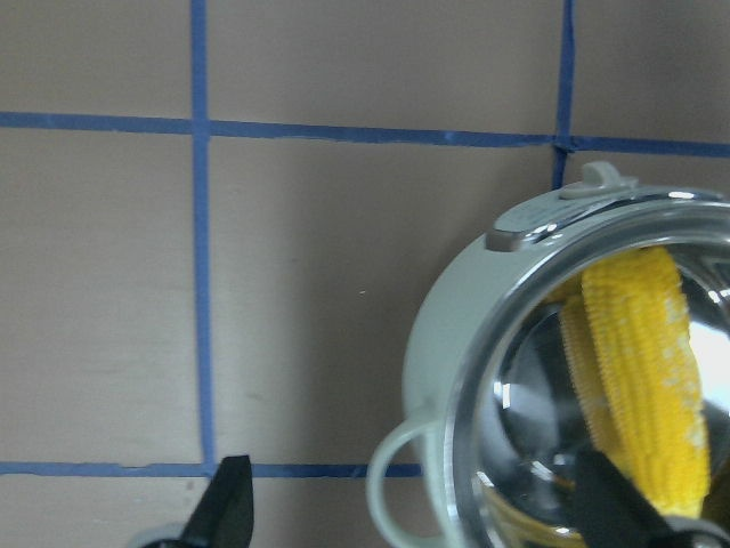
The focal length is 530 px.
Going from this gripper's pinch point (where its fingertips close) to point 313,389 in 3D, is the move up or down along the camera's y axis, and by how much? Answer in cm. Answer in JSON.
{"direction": "down", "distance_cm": 2.2}

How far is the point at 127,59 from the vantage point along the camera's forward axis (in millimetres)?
340

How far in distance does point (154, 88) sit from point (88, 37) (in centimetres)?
5.1

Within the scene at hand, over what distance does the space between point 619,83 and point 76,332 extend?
1.330 feet

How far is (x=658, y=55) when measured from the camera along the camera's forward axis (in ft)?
1.172

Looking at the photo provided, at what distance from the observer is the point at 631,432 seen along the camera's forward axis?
0.296 meters

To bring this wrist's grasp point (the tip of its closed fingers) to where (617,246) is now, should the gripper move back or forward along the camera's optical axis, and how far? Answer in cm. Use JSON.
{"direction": "forward", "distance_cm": 8.4}

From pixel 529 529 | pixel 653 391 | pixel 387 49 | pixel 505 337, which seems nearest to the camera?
pixel 505 337

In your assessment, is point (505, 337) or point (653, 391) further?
point (653, 391)

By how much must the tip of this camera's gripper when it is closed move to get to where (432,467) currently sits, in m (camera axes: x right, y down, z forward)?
(0.018, 0.034, 0.092)

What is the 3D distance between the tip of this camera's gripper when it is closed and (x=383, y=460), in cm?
12.5

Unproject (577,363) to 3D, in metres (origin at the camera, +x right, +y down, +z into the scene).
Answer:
(0.134, 0.056, 0.339)

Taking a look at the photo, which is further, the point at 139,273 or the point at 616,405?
the point at 139,273

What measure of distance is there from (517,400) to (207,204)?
242 mm

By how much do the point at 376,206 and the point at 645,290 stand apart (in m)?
0.171

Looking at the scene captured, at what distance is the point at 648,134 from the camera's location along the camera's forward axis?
363 millimetres

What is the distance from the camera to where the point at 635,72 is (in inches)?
14.09

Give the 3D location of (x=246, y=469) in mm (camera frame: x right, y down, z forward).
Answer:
(-32, 52, 141)

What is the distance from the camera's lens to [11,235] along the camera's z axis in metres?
0.349

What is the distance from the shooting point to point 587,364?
0.333m

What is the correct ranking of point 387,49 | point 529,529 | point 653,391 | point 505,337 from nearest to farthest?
1. point 505,337
2. point 653,391
3. point 529,529
4. point 387,49

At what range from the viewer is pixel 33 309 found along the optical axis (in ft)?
1.167

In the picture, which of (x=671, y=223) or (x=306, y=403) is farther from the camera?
(x=306, y=403)

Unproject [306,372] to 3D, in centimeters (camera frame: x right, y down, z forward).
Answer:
(-4.3, 6.8, 37.0)

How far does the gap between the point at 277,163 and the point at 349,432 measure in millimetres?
193

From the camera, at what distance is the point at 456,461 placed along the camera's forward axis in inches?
9.67

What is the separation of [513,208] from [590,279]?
8.4cm
